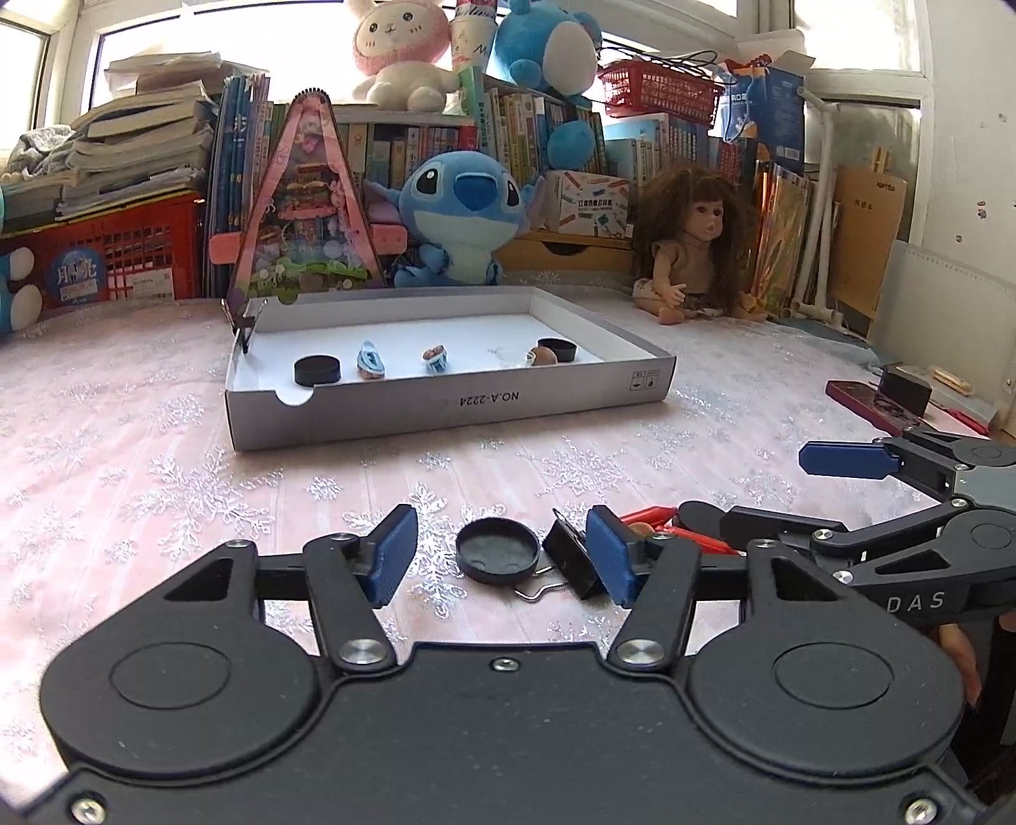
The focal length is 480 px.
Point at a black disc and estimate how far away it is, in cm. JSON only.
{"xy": [497, 559], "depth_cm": 17.9}
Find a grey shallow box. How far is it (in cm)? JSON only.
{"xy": [445, 407], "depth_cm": 26.8}
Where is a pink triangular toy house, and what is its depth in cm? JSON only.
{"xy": [305, 210], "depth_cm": 44.7}
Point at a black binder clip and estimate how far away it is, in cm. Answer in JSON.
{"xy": [572, 562], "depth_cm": 17.4}
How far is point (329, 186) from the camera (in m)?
0.447
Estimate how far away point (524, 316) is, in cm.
51.2
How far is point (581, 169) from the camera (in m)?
0.660
